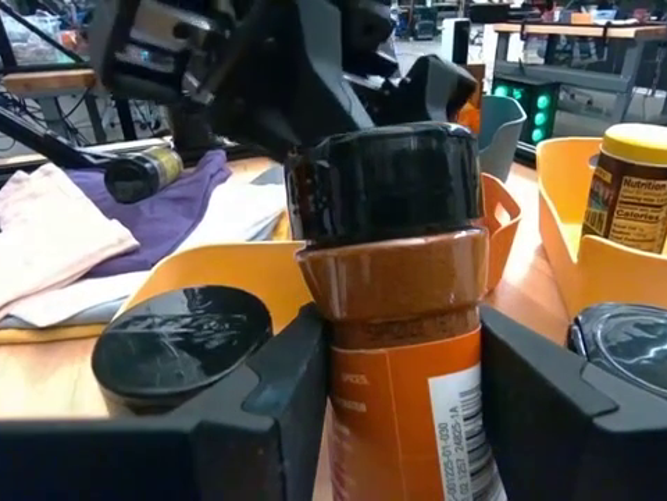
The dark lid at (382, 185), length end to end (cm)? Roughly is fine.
4 cm
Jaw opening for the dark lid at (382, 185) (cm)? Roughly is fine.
2 cm
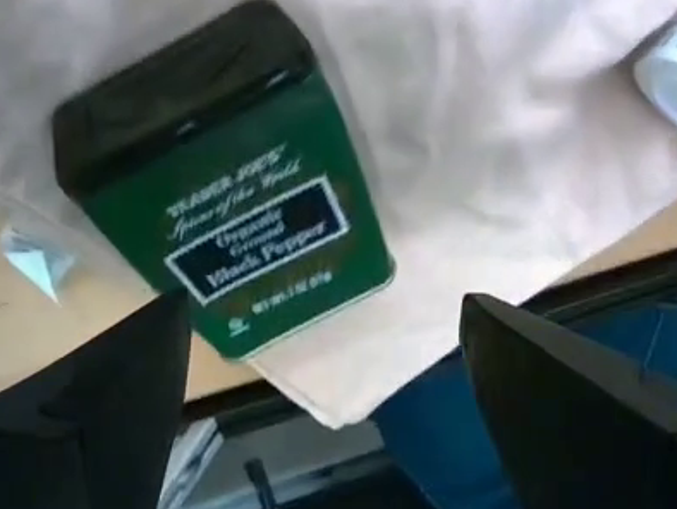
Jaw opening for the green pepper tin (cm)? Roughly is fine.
6 cm
